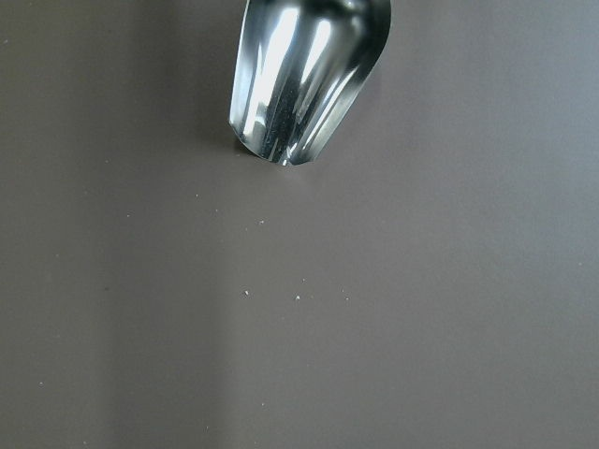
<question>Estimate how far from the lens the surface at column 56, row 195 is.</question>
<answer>approx. 325 mm</answer>
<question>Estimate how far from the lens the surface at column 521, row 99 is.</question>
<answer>approx. 330 mm</answer>
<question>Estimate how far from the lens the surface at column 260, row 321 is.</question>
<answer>approx. 332 mm</answer>
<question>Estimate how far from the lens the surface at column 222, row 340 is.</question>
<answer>approx. 332 mm</answer>
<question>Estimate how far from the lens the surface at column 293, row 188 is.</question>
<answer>approx. 329 mm</answer>
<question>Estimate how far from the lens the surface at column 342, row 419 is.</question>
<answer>approx. 336 mm</answer>
